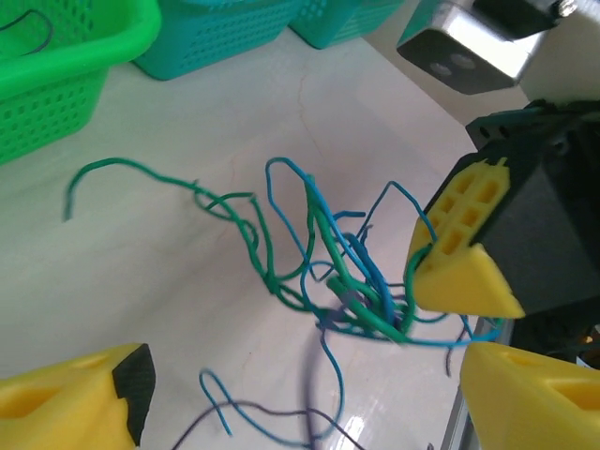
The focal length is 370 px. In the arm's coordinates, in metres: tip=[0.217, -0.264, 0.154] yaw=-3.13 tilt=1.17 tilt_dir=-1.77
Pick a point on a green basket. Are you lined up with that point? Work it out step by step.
Green basket: at (63, 28)
Going straight down, the gripper lands at: (190, 442)
Gap right in the picture ~ -0.141 m
Gap up in the picture ~ 0.233 m
Picture right, in the arm's axes = (cos(yaw), sin(yaw)) = (cos(-3.13), sin(-3.13)) = (-1.000, -0.012)
Picture up, in the arm's axes = (-sin(yaw), cos(yaw)) = (0.012, -1.000)
Move = gap right * picture right + gap up * picture up = -0.141 * (-1.000, -0.012) + 0.233 * (0.012, -1.000) = (0.144, -0.231) m
Goal = tip + move = (0.217, -0.264) + (0.144, -0.231) = (0.361, -0.495) m
Distance to move = sqrt(0.144**2 + (-0.231)**2) = 0.272 m
Lined up (within 0.02 m)? 0.272 >= 0.02, so no
